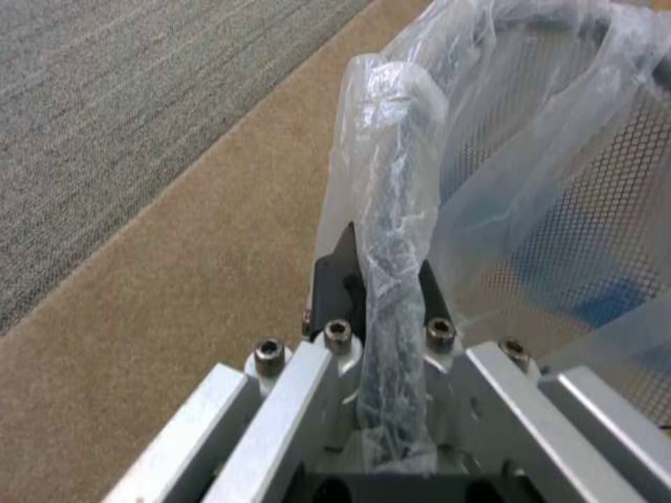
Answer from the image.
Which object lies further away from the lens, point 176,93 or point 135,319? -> point 176,93
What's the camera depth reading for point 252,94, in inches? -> 22.0
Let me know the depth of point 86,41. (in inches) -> 21.2
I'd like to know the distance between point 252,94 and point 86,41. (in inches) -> 10.7
